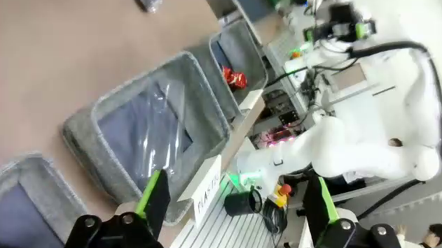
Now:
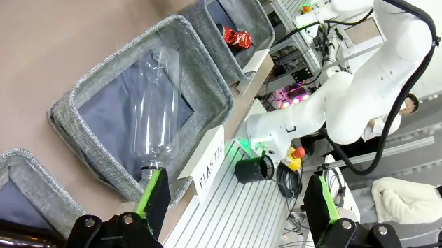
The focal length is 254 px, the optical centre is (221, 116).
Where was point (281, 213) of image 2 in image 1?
[267, 245]
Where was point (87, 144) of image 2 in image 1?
[101, 158]
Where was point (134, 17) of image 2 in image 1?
[143, 49]
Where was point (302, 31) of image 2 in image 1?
[290, 76]
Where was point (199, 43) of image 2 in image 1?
[204, 79]
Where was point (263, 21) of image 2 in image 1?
[257, 63]
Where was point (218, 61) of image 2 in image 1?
[218, 96]
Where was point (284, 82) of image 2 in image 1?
[270, 124]
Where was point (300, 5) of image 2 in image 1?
[290, 51]
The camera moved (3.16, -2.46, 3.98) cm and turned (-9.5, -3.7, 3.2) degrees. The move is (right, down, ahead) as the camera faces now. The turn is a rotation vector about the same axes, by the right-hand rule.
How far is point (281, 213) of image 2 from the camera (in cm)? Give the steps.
Match in image 1: (267, 245)
Lens distortion: too large to triangulate
Depth ~ 93.7 cm
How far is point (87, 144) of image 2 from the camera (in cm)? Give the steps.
Match in image 1: (101, 158)
Lens distortion: too large to triangulate
Depth ~ 29.3 cm
